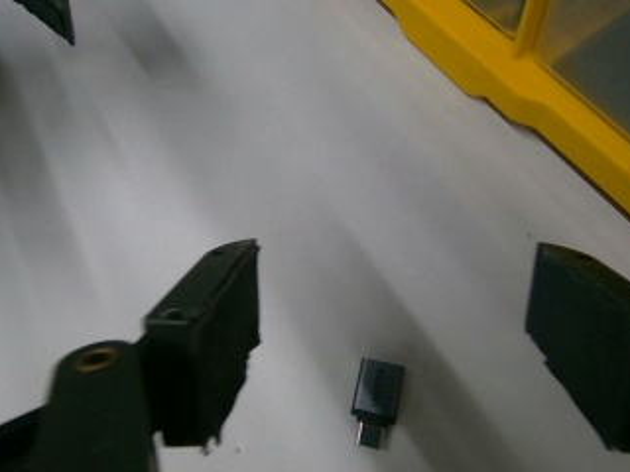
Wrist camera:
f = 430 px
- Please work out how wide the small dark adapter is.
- 14 millimetres
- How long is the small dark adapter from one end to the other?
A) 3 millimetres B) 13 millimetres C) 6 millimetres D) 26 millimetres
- D)
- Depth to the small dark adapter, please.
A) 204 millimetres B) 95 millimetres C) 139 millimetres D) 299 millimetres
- C)
